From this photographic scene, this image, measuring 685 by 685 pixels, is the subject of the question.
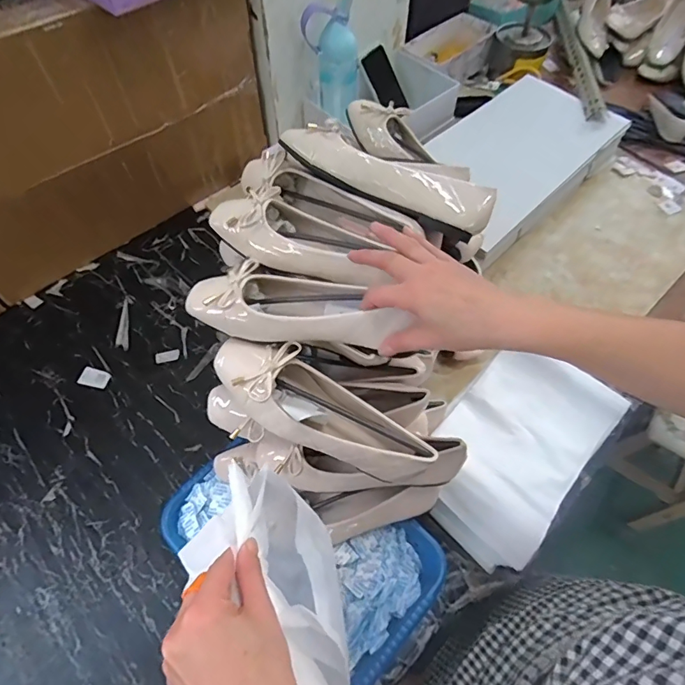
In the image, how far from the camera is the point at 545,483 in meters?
0.671

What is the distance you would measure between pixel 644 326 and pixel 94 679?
741 millimetres

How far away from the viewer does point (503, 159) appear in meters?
1.209

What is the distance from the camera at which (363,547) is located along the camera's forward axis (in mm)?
597

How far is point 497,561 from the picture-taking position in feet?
2.049

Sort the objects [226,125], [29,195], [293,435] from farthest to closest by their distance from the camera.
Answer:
[226,125]
[29,195]
[293,435]

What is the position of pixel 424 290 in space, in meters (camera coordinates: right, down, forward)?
(0.071, -0.045, 0.393)

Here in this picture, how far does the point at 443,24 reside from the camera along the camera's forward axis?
113.4 centimetres

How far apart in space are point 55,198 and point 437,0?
37.94 inches

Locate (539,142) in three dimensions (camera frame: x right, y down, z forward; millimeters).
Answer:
(487, -495, 1131)

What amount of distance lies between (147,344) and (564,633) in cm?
74.8

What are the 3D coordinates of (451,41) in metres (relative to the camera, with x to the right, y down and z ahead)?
(0.289, -0.795, 1.205)

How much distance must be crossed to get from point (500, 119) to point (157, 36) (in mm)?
784

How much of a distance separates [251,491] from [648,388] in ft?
1.088

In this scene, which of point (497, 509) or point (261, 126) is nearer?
point (497, 509)

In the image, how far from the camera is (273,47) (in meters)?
0.856

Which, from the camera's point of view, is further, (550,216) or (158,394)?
(550,216)

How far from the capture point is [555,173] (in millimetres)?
1189

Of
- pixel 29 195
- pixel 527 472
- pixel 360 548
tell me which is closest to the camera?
pixel 360 548

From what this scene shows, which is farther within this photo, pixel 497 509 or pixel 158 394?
pixel 158 394

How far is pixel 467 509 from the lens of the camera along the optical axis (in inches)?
25.09

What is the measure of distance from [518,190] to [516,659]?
3.760 ft

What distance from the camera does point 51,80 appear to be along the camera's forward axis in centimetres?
67.0
